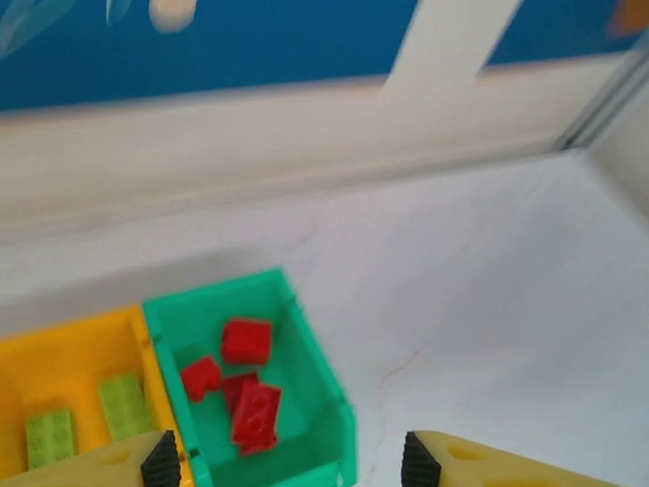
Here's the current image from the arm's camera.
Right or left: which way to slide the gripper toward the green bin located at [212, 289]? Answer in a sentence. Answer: Pretty sure it's left.
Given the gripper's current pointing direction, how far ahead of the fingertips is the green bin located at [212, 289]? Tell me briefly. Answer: Approx. 10.6 in.
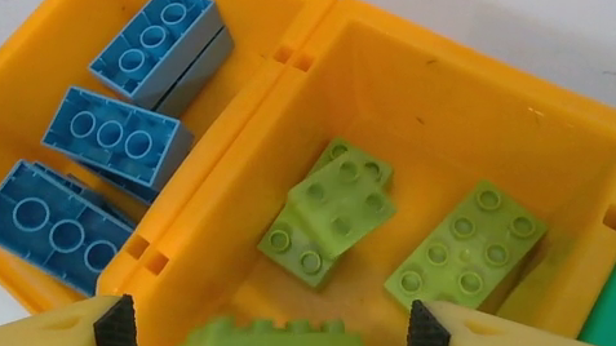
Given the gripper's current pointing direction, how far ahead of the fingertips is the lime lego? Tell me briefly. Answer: Approx. 2.6 in.
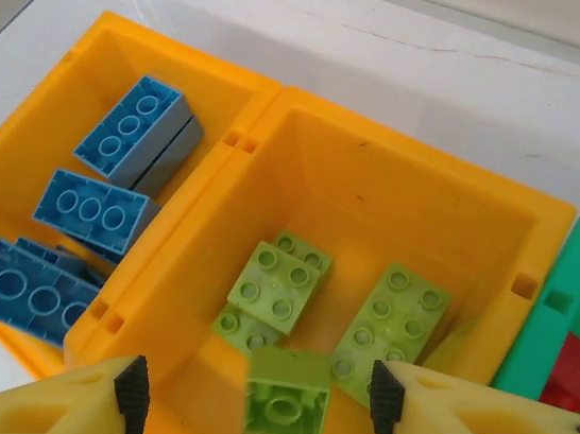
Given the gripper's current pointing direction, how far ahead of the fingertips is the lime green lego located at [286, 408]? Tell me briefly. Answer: Approx. 1.3 in.
